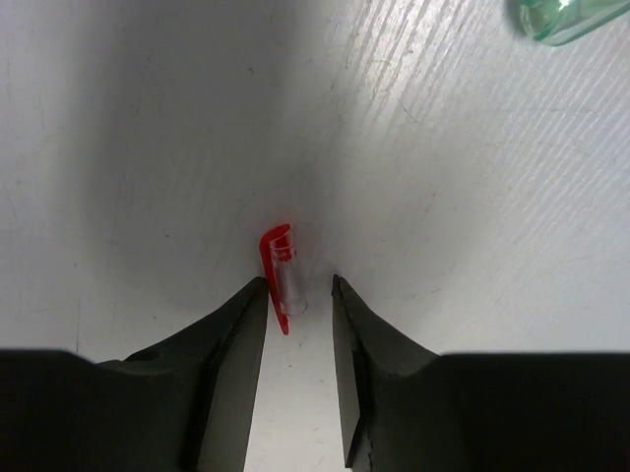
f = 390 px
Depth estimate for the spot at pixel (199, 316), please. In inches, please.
About 6.2 in

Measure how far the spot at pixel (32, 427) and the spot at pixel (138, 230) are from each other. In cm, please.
About 11.3 cm

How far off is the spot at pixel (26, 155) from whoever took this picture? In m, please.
About 0.121 m

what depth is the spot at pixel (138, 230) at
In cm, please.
About 13.6 cm

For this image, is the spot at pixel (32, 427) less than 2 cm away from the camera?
Nope

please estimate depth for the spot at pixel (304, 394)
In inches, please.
About 7.3 in

